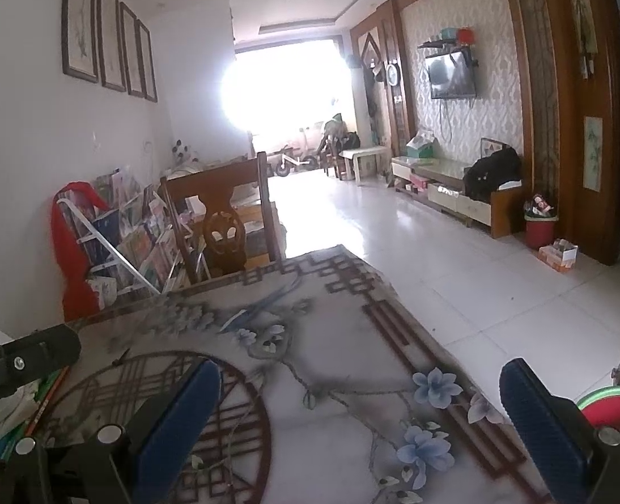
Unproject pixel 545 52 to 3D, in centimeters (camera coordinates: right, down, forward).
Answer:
(149.3, -136.8, 163.7)

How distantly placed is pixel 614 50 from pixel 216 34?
3.357m

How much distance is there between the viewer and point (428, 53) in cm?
306.1

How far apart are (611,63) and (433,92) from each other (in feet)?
6.691

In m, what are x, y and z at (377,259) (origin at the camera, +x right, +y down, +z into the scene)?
(0.471, 0.051, 2.425)

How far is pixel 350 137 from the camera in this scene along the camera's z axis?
194.84 inches

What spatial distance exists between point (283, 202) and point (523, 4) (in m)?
3.418

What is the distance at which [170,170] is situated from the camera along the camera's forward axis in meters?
2.989

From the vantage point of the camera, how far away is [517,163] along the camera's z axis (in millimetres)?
2270

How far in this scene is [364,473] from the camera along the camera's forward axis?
11.01 inches

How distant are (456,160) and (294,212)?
5.906 feet

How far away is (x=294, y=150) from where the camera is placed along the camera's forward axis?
17.431 ft

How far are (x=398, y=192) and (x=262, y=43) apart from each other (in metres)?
3.050

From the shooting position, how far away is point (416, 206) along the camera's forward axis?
3357 mm

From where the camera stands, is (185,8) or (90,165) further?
(185,8)

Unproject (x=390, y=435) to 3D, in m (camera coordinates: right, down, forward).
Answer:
(0.077, 0.188, 0.315)

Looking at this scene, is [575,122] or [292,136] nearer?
[575,122]

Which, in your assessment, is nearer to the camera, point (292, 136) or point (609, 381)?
point (609, 381)

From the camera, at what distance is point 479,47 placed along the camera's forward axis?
2.329 meters

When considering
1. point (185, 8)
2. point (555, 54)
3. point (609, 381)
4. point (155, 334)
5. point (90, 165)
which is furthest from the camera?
point (185, 8)

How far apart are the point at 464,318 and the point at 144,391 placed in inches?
60.86

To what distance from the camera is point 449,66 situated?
2.745 m

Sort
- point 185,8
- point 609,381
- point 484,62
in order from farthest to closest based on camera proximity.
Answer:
point 185,8 > point 484,62 > point 609,381
